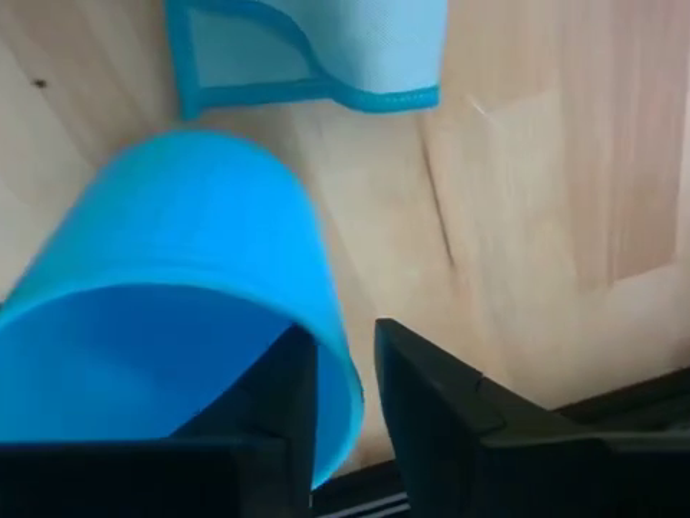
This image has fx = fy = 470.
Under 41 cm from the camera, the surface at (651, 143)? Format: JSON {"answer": true}
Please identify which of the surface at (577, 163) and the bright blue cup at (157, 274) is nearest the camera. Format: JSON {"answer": "bright blue cup at (157, 274)"}
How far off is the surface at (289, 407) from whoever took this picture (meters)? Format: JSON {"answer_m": 0.065}
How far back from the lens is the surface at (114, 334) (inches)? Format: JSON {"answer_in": 5.5}
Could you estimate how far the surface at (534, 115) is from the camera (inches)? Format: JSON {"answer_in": 7.1}
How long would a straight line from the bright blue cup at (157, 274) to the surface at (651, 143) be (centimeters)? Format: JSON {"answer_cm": 19.6}
